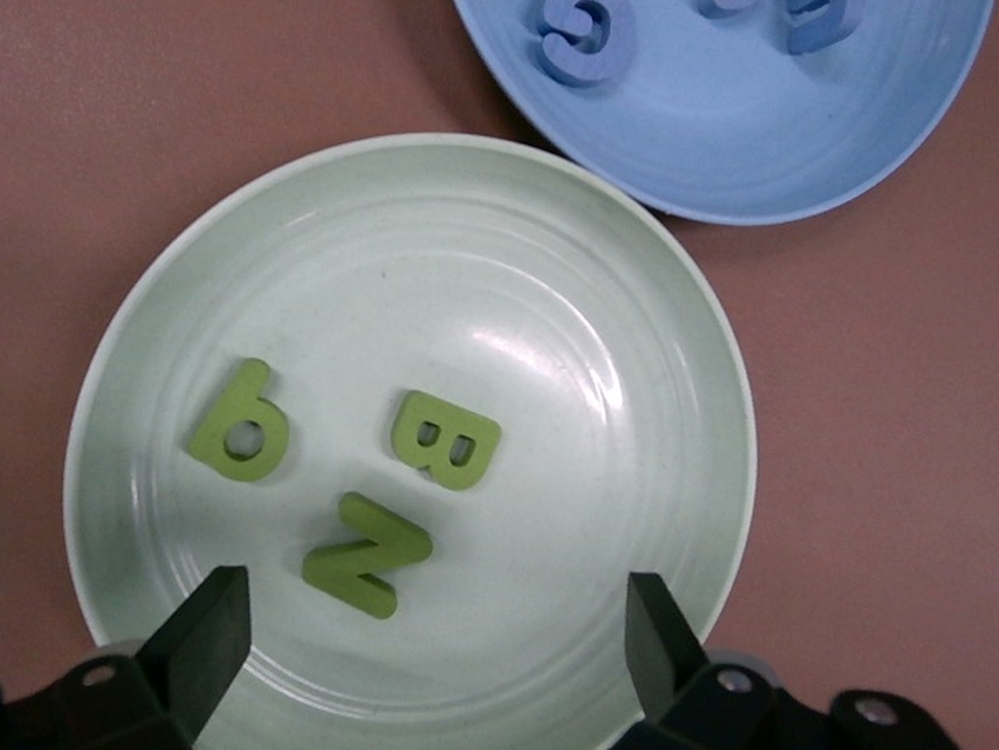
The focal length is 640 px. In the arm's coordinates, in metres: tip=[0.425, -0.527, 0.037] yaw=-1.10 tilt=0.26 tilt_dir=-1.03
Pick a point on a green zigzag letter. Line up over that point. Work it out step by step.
Green zigzag letter: pixel (344, 568)
Going straight down, the gripper lands at: (419, 559)
Error right in the picture ≈ -0.021 m
Error up in the picture ≈ 0.000 m
Picture right, in the arm's axes = (cos(yaw), sin(yaw)) = (cos(-1.10), sin(-1.10)) = (0.454, -0.891)
Picture up, in the arm's axes = (-sin(yaw), cos(yaw)) = (0.891, 0.454)
Move = error right · picture right + error up · picture up = -0.021 · (0.454, -0.891) + 0.000 · (0.891, 0.454) = (-0.010, 0.019) m
Goal = tip + move = (0.425, -0.527) + (-0.010, 0.019) = (0.415, -0.508) m
Distance to move = √((-0.010)² + 0.019²) = 0.021 m
Lined up to begin with (within 0.02 m)? 0.021 ≥ 0.02, so no
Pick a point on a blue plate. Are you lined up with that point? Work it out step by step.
Blue plate: pixel (723, 128)
Going straight down, the gripper lands at: (419, 559)
Error right in the picture ≈ 0.111 m
Error up in the picture ≈ 0.136 m
Picture right, in the arm's axes = (cos(yaw), sin(yaw)) = (cos(-1.10), sin(-1.10)) = (0.454, -0.891)
Picture up, in the arm's axes = (-sin(yaw), cos(yaw)) = (0.891, 0.454)
Move = error right · picture right + error up · picture up = 0.111 · (0.454, -0.891) + 0.136 · (0.891, 0.454) = (0.172, -0.037) m
Goal = tip + move = (0.425, -0.527) + (0.172, -0.037) = (0.597, -0.564) m
Distance to move = √(0.172² + (-0.037)²) = 0.176 m
Lined up (within 0.02 m)? 0.176 ≥ 0.02, so no
